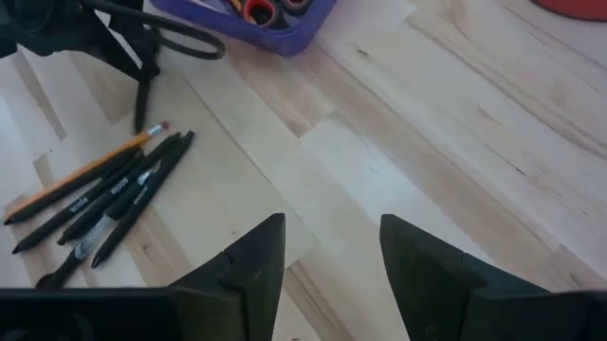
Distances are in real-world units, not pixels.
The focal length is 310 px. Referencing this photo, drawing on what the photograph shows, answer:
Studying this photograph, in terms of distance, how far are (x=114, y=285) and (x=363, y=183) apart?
229 mm

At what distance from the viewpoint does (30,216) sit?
29.7 centimetres

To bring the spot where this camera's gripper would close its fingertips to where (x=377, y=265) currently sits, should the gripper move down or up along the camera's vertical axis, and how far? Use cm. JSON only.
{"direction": "down", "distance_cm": 5.2}

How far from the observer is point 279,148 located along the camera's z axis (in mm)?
277

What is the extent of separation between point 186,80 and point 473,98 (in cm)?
27.5

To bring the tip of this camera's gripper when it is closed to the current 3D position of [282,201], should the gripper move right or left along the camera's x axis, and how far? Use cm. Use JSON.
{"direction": "left", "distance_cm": 2.9}

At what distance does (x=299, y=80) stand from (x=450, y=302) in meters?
0.26

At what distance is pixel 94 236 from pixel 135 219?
0.04 meters

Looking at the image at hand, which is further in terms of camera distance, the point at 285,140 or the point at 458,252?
the point at 285,140

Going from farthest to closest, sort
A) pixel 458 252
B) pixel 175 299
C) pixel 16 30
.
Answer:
pixel 16 30 > pixel 458 252 > pixel 175 299

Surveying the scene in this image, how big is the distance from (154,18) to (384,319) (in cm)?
32.1

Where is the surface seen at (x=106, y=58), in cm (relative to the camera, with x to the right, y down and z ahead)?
(-19.5, -11.3, 30.2)

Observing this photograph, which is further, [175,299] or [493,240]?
[493,240]

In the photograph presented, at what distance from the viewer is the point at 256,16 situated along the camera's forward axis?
0.994 ft

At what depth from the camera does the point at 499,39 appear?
0.28 meters

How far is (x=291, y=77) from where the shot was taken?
0.30 metres

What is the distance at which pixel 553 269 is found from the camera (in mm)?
213

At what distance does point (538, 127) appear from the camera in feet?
0.80

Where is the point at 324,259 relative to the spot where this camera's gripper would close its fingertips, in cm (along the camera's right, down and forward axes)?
(0.6, 4.9, 13.1)

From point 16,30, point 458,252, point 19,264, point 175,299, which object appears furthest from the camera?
point 19,264

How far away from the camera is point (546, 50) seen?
0.868 feet

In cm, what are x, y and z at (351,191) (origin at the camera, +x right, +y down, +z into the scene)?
(3.9, 1.6, 25.4)

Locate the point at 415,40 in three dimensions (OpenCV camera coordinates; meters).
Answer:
(0.106, -0.125, 0.290)

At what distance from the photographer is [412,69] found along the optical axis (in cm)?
28.1

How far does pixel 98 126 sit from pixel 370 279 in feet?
1.01

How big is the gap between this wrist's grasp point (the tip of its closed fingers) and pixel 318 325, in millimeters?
150

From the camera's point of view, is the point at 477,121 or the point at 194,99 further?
the point at 194,99
